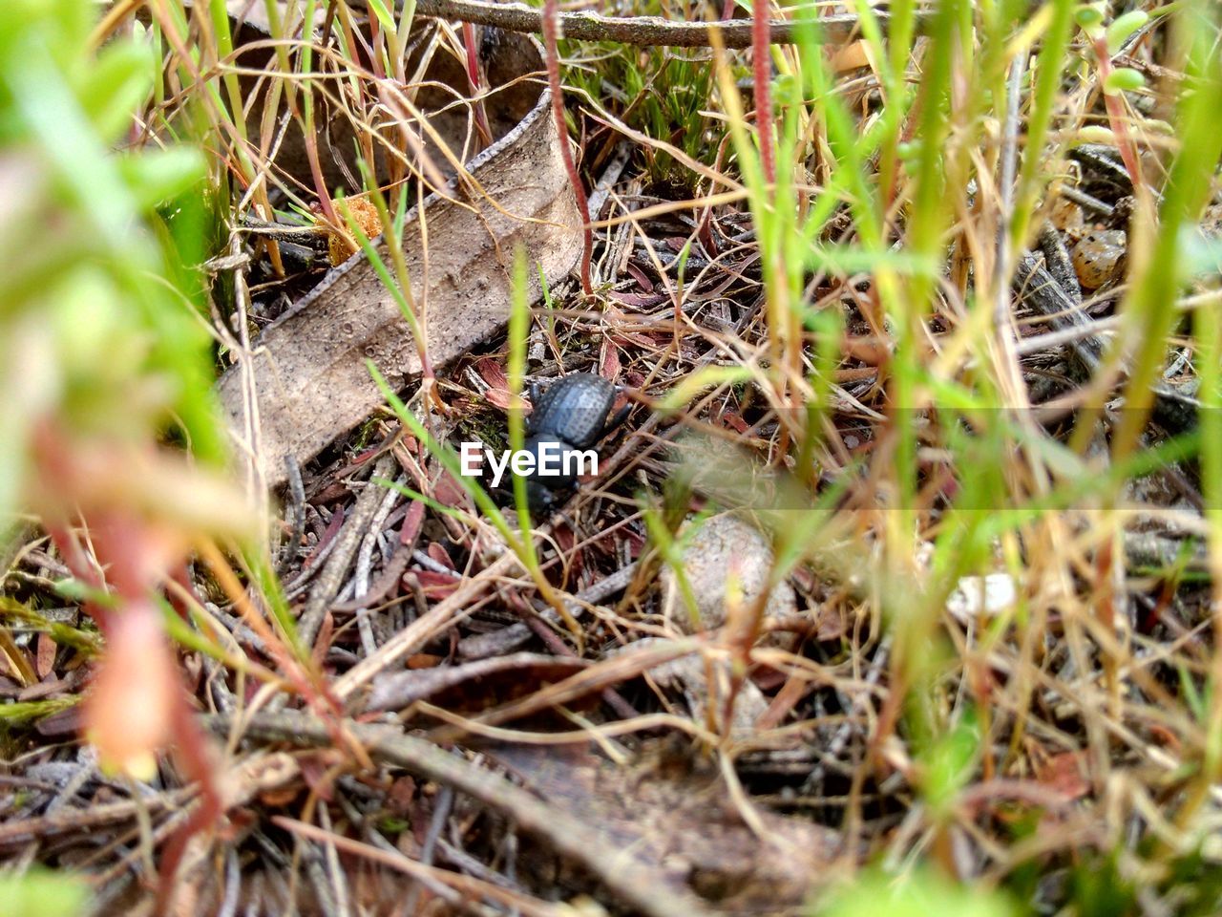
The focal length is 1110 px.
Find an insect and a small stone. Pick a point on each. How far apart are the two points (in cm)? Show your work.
Insect: at (567, 429), depth ≈ 15.2 cm
Small stone: at (718, 570), depth ≈ 13.2 cm
Difference in the image plane ≈ 2.5 cm
Depth difference = 15.2 − 13.2 = 2.0 cm
Total distance = √(difference in the image plane² + depth difference²) = √(2.5² + 2.0²) = 3.2 cm
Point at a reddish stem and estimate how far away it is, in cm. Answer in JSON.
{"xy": [1118, 118], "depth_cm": 12.3}
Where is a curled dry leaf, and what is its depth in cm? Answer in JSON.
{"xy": [443, 278], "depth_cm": 15.9}
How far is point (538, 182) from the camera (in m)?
0.165
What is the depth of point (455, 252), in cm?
16.0
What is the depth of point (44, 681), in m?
0.129
